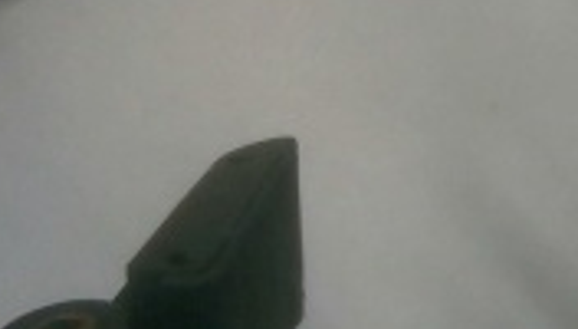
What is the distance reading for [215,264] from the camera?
2.75 inches

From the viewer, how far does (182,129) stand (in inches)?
6.97

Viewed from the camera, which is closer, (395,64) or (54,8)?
(395,64)

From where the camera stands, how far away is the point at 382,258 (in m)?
0.16

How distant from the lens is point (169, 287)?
68 millimetres

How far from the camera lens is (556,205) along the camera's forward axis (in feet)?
0.49

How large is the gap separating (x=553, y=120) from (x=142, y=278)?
0.11 m

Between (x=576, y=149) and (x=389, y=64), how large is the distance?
48 millimetres

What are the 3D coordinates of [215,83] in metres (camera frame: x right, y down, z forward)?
(-0.017, -0.019, 0.177)

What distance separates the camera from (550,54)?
0.16 meters

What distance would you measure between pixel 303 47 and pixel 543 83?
5.8 centimetres

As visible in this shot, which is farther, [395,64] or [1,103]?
[1,103]

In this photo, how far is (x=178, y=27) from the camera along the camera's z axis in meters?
0.18

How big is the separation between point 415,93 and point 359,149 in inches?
0.72

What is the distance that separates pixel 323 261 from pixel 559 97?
2.57 inches

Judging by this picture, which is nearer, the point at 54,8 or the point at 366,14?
the point at 366,14

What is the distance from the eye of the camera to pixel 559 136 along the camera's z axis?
0.15 meters

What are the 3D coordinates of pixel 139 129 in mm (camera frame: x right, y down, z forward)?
(-34, -8, 180)

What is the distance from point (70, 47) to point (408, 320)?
0.349ft

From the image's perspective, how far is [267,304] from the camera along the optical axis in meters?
0.08

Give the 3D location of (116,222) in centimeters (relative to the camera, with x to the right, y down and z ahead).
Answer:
(-3.8, 1.3, 17.7)
